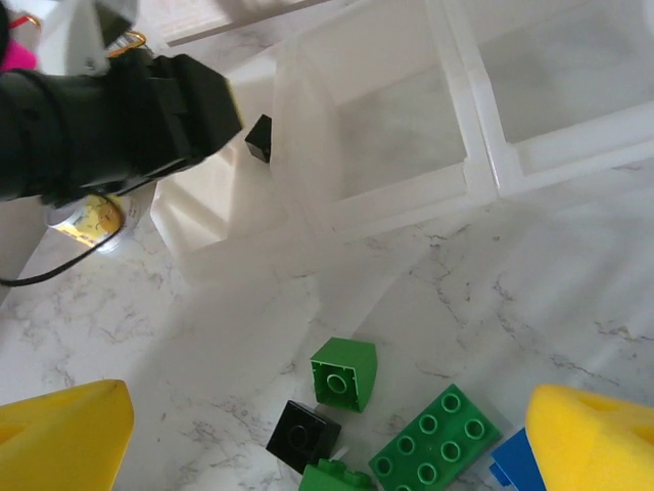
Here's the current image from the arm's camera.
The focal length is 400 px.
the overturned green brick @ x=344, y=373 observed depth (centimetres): 24
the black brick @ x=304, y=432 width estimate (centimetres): 4
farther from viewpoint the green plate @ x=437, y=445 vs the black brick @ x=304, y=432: black brick
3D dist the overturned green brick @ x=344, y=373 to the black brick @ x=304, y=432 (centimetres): 4
